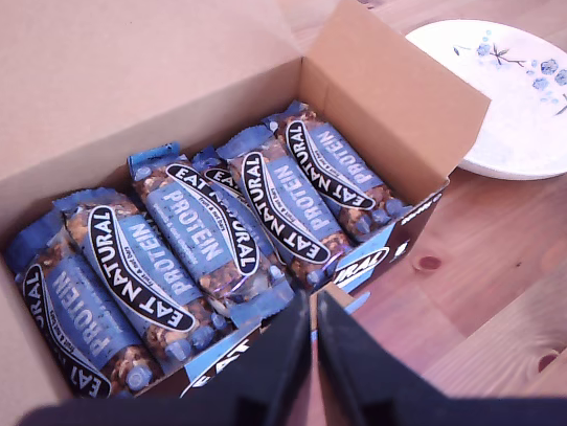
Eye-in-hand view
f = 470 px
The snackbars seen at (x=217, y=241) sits 11.2 in from the camera.
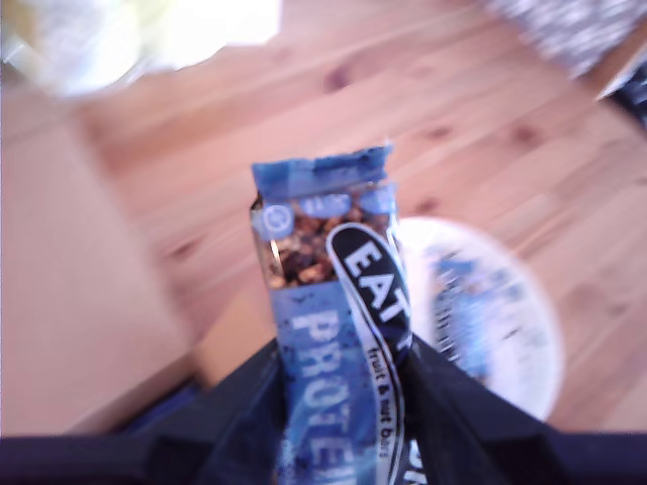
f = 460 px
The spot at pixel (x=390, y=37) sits 24.0 in from the camera.
